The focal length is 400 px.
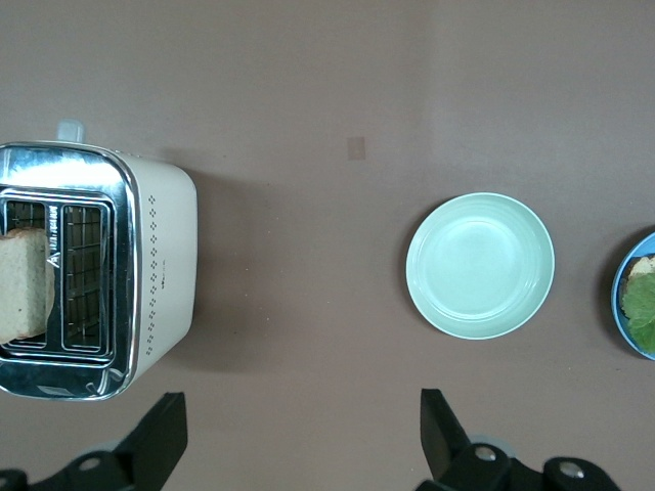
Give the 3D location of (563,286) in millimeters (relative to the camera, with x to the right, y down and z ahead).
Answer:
(327, 52, 553)

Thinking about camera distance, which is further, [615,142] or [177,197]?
[615,142]

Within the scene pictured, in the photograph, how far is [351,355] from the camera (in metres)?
0.57

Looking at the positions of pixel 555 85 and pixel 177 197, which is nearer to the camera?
pixel 177 197

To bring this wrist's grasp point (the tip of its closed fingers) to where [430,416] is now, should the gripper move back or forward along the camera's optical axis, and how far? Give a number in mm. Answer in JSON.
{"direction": "back", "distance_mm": 32}

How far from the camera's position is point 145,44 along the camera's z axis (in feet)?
1.70

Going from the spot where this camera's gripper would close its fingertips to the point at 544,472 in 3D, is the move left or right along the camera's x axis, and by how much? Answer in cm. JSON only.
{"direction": "right", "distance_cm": 6.5}

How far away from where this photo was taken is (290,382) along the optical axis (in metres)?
0.57

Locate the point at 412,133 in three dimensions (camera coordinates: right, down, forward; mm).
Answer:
(110, -156, 529)

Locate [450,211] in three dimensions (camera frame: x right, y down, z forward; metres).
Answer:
(0.160, -0.052, 0.527)

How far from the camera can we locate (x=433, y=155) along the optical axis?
1.748ft

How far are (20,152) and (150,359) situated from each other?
0.769ft

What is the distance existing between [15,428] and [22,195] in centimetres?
42.4

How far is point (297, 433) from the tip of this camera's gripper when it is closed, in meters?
0.47

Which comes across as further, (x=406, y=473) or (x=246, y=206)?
(x=406, y=473)

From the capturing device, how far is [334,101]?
1.723ft

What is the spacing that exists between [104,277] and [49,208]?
8.0 cm

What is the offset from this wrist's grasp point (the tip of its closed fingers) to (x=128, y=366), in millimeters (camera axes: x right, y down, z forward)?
(-187, 52, 219)

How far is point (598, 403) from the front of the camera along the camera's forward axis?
573mm

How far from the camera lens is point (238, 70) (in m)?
0.52

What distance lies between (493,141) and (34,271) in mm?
550

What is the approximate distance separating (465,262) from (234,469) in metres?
0.45

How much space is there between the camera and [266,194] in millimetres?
540

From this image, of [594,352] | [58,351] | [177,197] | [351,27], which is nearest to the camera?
[58,351]

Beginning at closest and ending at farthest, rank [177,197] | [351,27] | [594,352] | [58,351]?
[58,351]
[177,197]
[351,27]
[594,352]

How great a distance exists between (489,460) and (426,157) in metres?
0.48

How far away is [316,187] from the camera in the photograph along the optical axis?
53.8 cm
